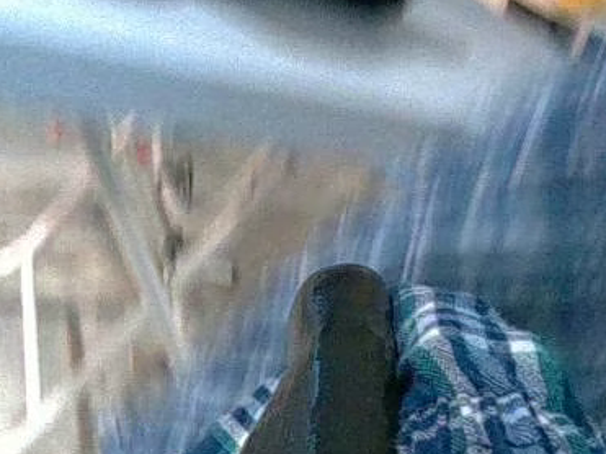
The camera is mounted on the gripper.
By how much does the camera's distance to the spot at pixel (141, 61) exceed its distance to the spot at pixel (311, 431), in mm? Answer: About 273 mm
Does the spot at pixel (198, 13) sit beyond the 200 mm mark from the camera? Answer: Yes
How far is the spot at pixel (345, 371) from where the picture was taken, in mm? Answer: About 70 mm
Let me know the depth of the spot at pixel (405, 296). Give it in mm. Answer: About 90 mm
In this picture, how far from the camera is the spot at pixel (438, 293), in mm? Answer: About 88 mm
